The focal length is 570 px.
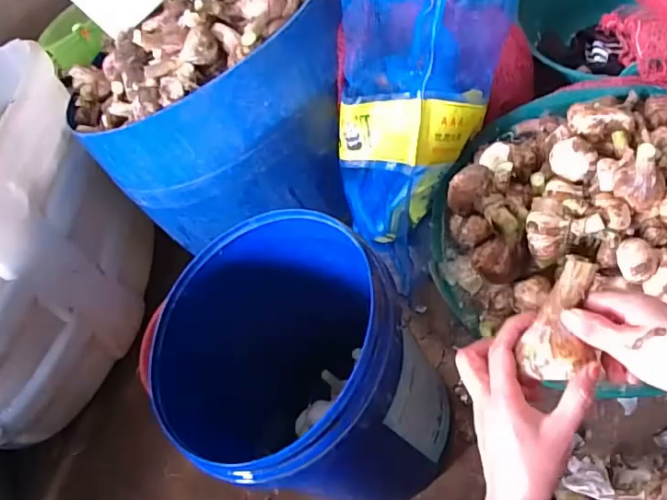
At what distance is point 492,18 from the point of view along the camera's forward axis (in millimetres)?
872

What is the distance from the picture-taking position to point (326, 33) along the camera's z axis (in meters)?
0.872

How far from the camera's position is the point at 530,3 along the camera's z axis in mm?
1183

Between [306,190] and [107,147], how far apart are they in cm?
36.5

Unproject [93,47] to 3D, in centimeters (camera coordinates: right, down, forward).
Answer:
(-57.3, -45.5, 115.0)

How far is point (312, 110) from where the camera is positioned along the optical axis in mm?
904

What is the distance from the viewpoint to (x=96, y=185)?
1.102m

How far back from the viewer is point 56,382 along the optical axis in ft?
3.444

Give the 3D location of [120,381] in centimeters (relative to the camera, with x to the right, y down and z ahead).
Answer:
(-49.5, 26.8, 118.9)

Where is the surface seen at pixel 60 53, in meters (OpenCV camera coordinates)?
(-0.672, -0.457, 1.165)

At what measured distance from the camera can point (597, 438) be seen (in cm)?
72.2

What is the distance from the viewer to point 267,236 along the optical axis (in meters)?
0.726

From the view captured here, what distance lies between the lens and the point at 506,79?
0.923 metres
